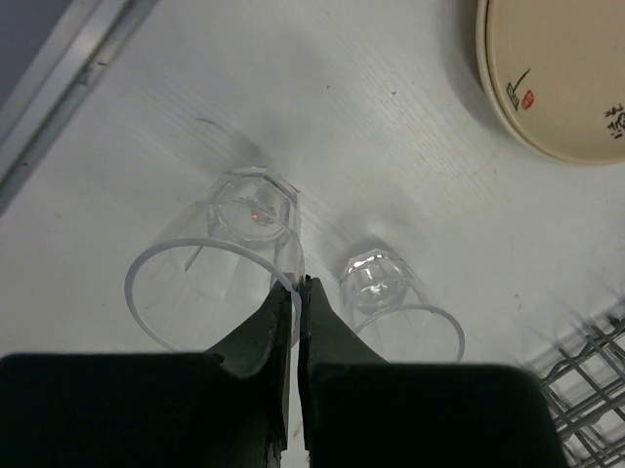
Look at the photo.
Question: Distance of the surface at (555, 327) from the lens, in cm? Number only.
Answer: 28.9

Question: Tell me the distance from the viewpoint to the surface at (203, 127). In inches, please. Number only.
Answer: 8.0

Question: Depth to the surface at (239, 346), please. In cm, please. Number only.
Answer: 8.1

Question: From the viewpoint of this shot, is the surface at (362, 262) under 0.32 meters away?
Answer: yes

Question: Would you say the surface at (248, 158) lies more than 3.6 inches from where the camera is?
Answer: yes

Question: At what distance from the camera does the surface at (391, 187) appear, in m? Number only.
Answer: 0.228

